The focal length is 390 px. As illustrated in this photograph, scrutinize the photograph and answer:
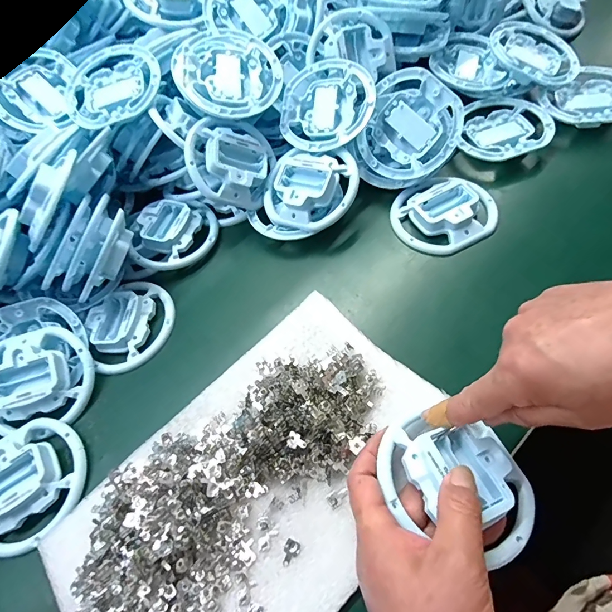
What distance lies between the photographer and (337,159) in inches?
16.47

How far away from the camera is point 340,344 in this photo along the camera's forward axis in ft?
1.136

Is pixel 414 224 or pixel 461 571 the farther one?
pixel 414 224

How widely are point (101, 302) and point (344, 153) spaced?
0.983 feet

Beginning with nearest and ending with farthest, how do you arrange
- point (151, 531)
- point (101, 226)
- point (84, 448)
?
point (151, 531), point (84, 448), point (101, 226)

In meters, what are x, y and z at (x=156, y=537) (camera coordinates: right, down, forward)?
(-0.104, 0.161, 0.274)

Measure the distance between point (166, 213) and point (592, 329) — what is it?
41.2cm

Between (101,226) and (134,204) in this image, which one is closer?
(101,226)

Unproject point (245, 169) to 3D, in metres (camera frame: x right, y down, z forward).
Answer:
(-0.065, -0.148, 0.426)

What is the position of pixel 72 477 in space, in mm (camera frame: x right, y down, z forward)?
(-196, 144, 331)

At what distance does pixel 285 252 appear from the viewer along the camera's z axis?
0.440m

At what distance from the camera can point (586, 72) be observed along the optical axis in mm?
475

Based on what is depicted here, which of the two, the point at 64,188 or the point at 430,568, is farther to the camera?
the point at 64,188

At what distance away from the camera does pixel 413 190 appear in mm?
444

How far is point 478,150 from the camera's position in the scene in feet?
1.437

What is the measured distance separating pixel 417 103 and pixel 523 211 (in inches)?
6.17

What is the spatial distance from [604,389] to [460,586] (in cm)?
11.8

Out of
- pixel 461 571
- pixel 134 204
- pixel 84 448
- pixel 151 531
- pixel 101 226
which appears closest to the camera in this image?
pixel 461 571

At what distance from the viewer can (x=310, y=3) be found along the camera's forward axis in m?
0.456

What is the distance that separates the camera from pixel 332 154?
1.377 ft

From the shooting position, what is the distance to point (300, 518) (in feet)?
0.926

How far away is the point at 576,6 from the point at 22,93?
2.316 feet

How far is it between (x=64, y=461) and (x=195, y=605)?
0.562 feet
